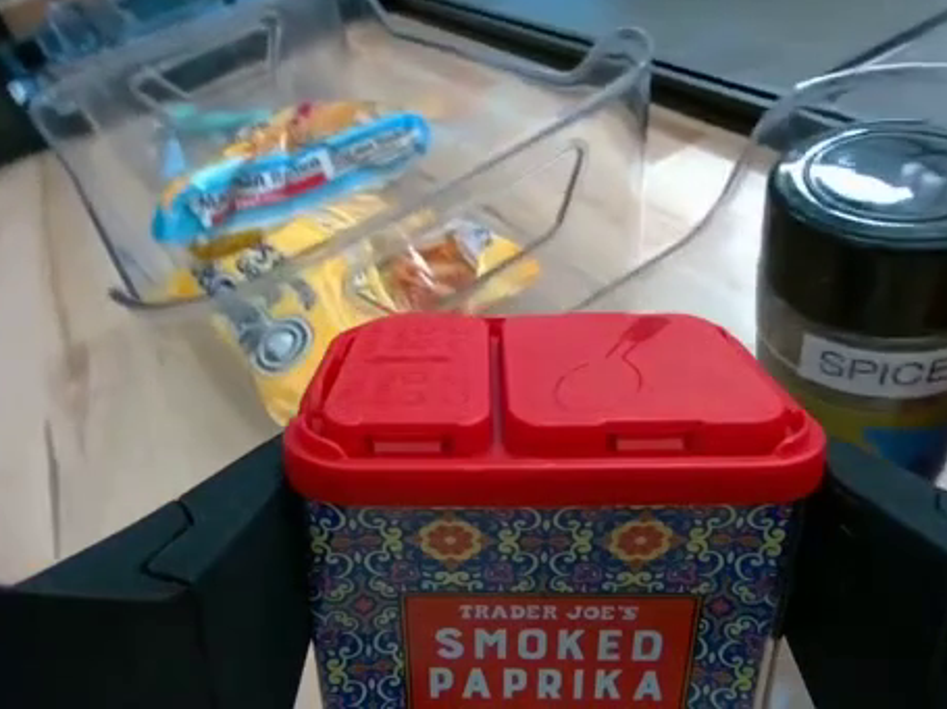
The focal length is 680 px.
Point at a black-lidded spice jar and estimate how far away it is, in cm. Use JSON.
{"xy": [896, 254], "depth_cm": 11.1}
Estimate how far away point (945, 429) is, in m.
0.14
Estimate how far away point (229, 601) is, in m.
0.07
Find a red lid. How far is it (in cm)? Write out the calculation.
Location: (552, 483)
Edges: (300, 410), (802, 410)
Span in the image = 802 − 300 = 502 px
Actual span ≈ 6.1 cm
Depth = focal length × actual span ÷ span in the image = 680 × 6.1 ÷ 502 = 8.3 cm
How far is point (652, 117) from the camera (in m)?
0.39
